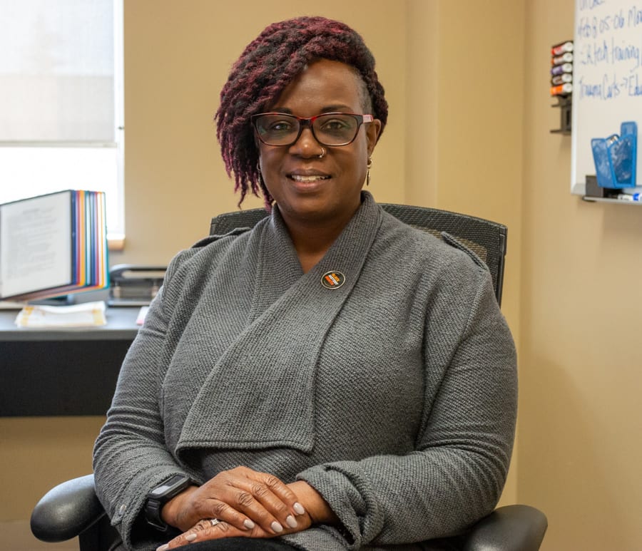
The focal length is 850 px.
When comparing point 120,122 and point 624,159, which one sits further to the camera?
point 120,122

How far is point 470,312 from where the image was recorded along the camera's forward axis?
132 cm

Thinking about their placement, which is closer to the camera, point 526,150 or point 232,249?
point 232,249

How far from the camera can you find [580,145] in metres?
1.84

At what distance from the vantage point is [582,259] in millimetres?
1964

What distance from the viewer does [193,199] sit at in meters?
2.64

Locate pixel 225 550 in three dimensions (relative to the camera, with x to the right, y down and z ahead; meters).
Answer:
(-0.13, 0.36, 1.12)

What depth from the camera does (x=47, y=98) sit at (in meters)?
2.63

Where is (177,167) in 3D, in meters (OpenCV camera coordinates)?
(-0.44, -0.33, 2.63)

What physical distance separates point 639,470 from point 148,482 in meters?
1.02

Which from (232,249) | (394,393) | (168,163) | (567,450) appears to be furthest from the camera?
(168,163)

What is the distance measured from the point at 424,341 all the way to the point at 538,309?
972 millimetres

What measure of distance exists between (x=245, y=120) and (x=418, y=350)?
504mm

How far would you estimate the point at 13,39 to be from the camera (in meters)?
2.62

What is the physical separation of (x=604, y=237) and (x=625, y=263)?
10 cm

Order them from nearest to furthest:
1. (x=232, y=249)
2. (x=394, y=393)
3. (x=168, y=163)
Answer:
(x=394, y=393)
(x=232, y=249)
(x=168, y=163)

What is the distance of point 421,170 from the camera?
247 cm

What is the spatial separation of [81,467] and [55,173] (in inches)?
36.6

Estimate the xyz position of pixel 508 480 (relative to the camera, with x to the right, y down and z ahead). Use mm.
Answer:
(532, 582, 2408)

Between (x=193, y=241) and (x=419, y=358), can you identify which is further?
(x=193, y=241)

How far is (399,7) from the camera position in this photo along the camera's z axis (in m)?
2.65

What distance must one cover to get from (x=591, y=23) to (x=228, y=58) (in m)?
1.20

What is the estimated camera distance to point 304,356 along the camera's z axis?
133 centimetres
